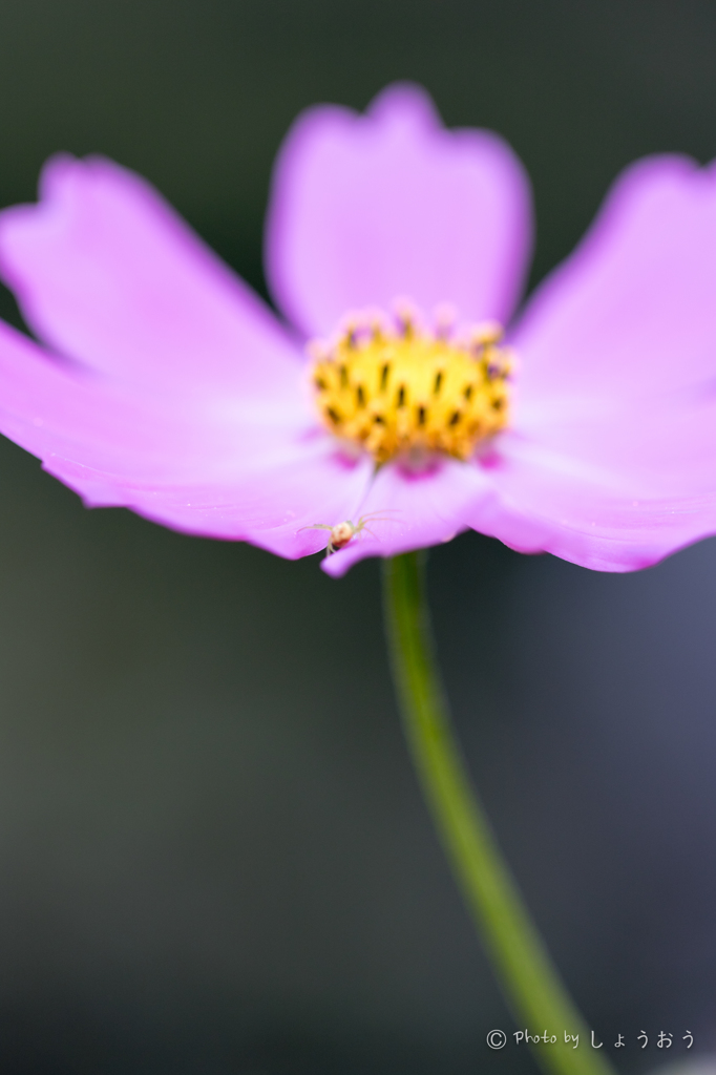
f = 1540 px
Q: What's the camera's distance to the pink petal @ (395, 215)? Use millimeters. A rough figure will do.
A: 138
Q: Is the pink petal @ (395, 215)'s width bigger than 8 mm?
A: Yep.
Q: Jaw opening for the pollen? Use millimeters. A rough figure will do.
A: 15
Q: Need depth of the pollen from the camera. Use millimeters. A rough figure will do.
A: 115
